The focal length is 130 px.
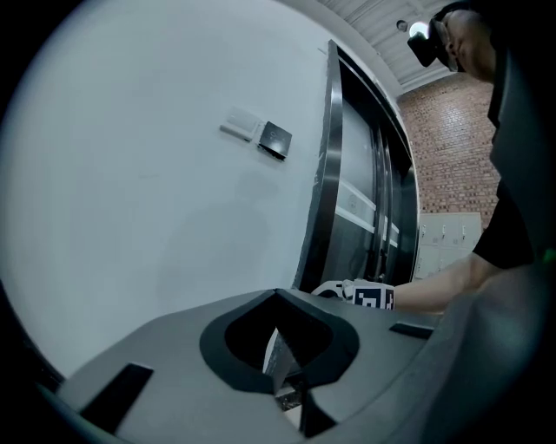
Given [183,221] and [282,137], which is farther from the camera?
[282,137]

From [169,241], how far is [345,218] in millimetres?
827

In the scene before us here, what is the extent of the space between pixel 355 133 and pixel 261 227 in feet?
3.808

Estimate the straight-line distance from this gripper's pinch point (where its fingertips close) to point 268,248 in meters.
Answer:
0.227

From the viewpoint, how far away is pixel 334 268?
691mm

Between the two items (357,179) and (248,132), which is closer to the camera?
(248,132)

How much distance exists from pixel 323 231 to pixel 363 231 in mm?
709

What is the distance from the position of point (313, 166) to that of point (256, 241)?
29.9cm

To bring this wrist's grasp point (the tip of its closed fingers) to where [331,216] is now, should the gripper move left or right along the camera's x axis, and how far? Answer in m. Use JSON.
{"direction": "right", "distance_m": 0.161}

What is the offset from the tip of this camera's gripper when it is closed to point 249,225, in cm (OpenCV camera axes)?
(-7.1, -3.7, 20.2)

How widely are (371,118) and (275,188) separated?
1.587 m

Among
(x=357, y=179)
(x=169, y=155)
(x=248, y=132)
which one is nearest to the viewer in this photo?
(x=169, y=155)

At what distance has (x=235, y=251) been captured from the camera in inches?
11.61

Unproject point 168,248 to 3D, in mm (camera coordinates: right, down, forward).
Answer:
(-225, 64, 228)

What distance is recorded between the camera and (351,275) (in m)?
0.792

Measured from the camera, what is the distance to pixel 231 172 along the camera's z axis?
0.966ft

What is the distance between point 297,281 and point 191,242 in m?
0.292

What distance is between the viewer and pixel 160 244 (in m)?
0.220

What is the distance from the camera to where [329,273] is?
2.206 ft

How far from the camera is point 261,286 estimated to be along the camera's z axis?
32.0cm

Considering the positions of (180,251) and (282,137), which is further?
(282,137)

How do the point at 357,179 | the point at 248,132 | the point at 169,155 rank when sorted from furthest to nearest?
the point at 357,179
the point at 248,132
the point at 169,155

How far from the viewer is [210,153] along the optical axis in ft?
0.890

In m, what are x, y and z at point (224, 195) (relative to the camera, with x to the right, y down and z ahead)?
(-0.117, -0.052, 0.287)

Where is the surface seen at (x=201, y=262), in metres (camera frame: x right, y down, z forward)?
(-0.164, 0.097, 0.258)

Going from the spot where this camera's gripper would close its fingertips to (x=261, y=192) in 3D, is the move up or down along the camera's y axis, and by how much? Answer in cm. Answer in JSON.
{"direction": "up", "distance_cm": 12.0}

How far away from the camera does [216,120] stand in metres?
0.273
